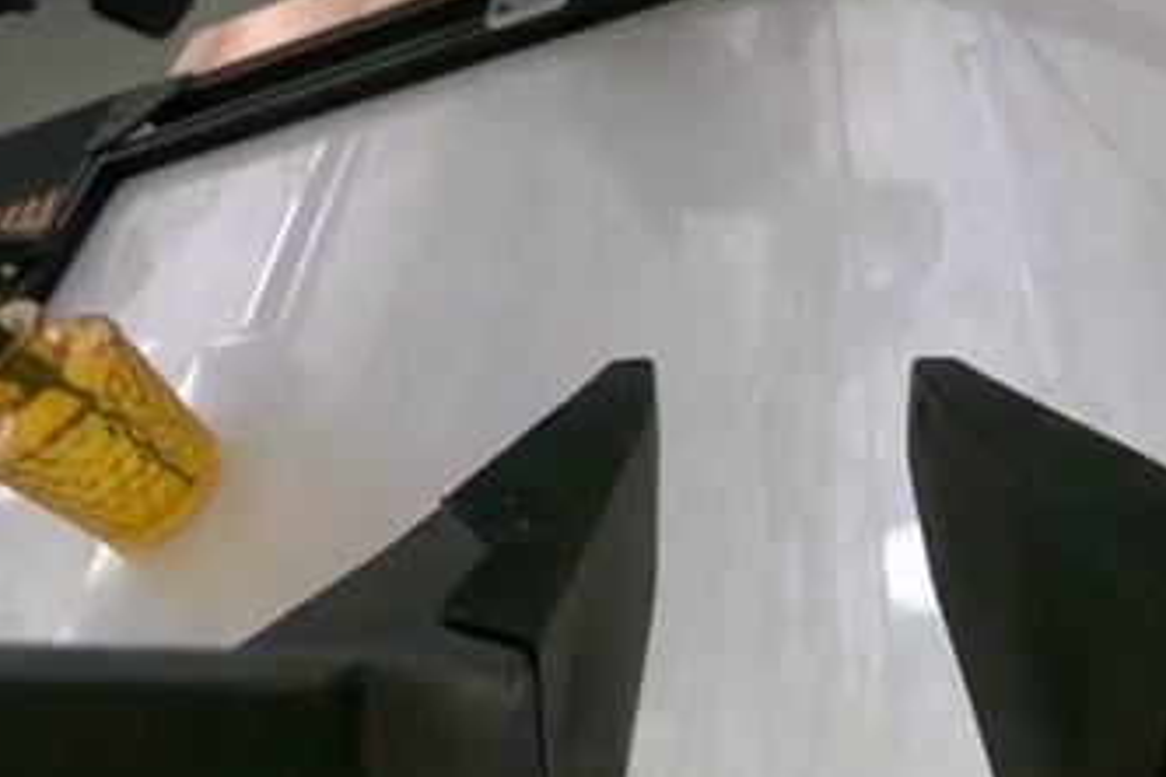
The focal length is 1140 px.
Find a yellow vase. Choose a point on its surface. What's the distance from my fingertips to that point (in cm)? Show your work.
Where the fingertips would meet: at (783, 429), depth ≈ 11.0 cm
Yellow vase: at (82, 428), depth ≈ 44.2 cm
Forward = object depth − fingertip depth = 44.2 − 11.0 = 33.2 cm
Right of the fingertips ≈ -24.3 cm
Down from the fingertips ≈ 5.8 cm
Total distance = √(forward² + right² + down²) = √(33.2² + (-24.3)² + 5.8²) = 41.5 cm
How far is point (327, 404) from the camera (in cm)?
49.8
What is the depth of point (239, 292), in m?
0.59
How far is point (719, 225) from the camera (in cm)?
47.8
